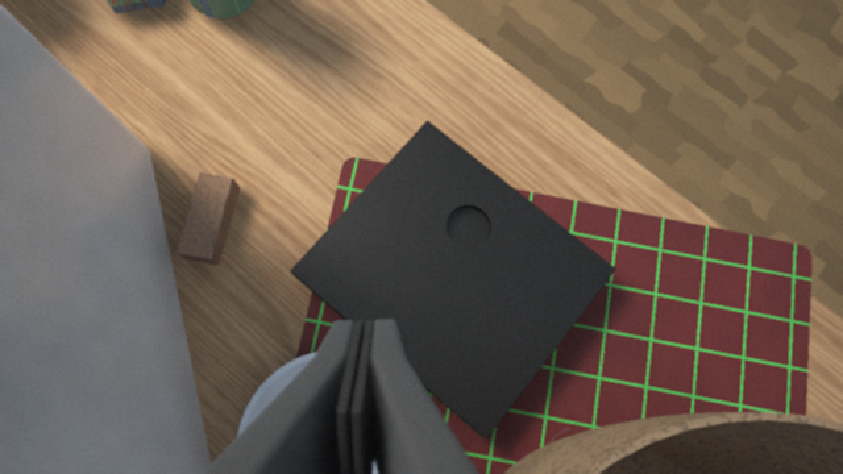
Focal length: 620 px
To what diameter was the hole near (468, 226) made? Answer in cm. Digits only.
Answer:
2.9
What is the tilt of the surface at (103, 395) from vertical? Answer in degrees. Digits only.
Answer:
0
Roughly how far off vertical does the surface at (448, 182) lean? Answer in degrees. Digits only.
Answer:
90
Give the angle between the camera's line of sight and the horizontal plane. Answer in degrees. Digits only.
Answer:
76
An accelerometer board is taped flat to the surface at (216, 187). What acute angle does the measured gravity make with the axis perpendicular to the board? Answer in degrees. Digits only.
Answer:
0
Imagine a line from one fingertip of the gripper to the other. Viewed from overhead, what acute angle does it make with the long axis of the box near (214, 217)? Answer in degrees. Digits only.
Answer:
78
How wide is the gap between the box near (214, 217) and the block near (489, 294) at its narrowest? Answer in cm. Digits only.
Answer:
5.3
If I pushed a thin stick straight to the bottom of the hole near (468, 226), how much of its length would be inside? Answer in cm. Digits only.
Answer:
0.6
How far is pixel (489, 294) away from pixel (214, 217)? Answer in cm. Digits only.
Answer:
18.6
